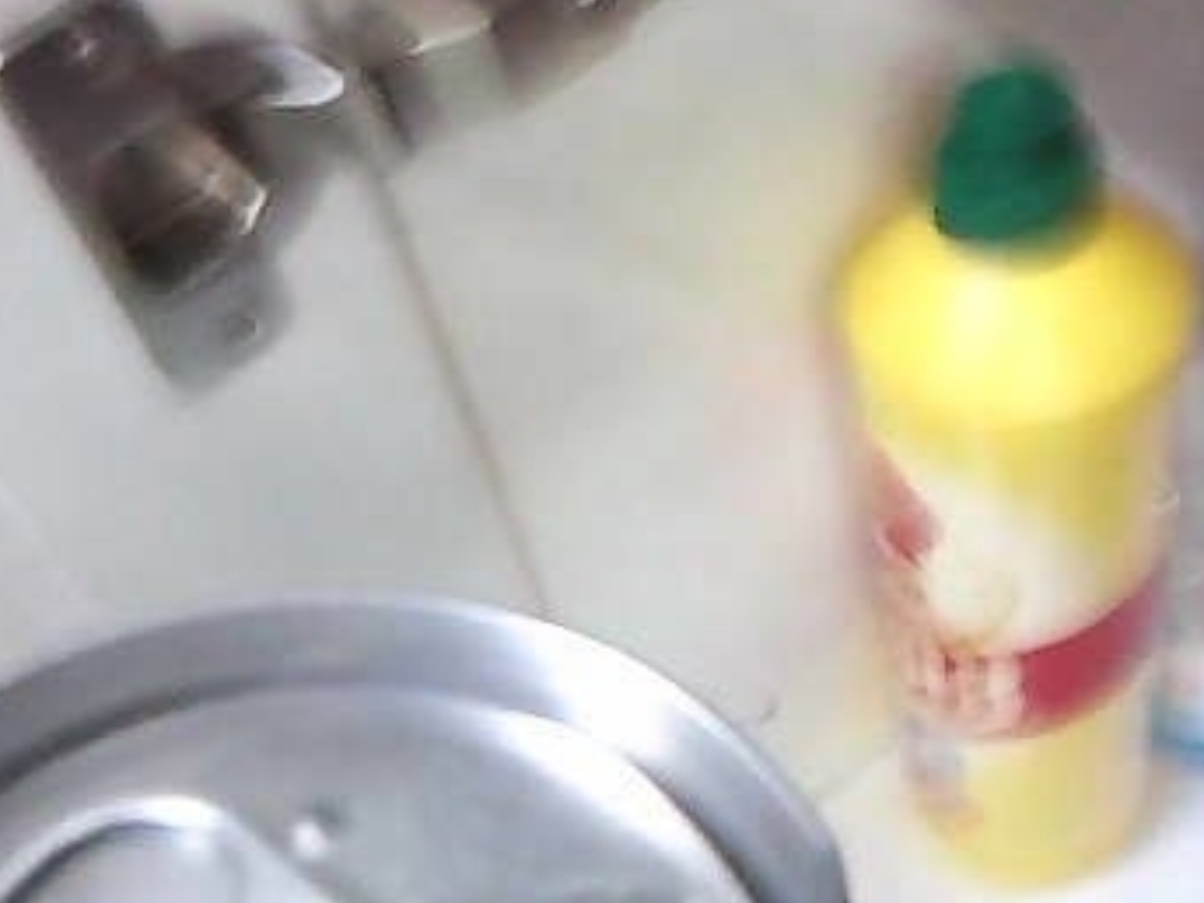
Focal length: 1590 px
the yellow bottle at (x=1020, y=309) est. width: 57 millimetres.
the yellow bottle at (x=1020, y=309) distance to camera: 294 millimetres.
